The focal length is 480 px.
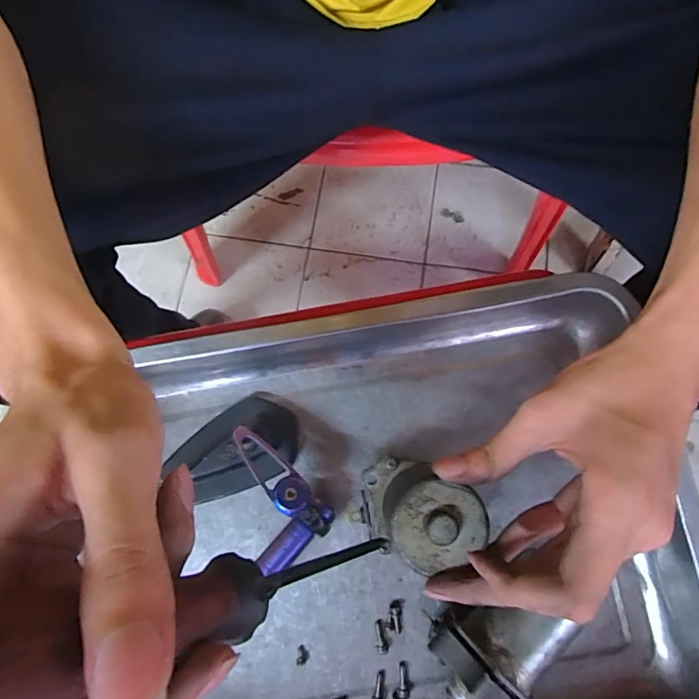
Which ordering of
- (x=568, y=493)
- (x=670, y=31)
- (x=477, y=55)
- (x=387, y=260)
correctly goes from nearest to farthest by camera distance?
1. (x=568, y=493)
2. (x=670, y=31)
3. (x=477, y=55)
4. (x=387, y=260)

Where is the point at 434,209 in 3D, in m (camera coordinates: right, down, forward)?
(0.150, -0.248, 0.850)

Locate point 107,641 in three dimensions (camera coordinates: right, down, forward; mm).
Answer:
(-49, 59, 97)

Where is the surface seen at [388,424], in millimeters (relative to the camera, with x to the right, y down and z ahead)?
(29, 55, 355)

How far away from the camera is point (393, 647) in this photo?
32.6 cm

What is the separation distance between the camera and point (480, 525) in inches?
9.26

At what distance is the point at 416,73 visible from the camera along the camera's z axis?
35.3 centimetres

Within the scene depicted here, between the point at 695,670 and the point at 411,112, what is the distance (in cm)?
41.1

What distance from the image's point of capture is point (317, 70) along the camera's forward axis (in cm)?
35.2

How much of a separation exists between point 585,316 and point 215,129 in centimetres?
28.3

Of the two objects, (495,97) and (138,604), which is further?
(495,97)

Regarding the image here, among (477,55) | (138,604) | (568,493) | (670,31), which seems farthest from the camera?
(477,55)

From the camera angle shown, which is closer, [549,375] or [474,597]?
[474,597]

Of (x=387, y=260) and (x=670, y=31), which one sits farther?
(x=387, y=260)

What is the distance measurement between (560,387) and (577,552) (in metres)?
0.076

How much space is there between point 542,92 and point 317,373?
0.251 m

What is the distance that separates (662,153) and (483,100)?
0.412ft

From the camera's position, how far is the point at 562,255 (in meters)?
0.811

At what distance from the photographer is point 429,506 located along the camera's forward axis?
238mm

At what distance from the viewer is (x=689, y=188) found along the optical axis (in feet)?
0.829

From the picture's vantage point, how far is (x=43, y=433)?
13.4 cm

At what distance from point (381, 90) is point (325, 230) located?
495mm

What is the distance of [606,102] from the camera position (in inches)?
12.12
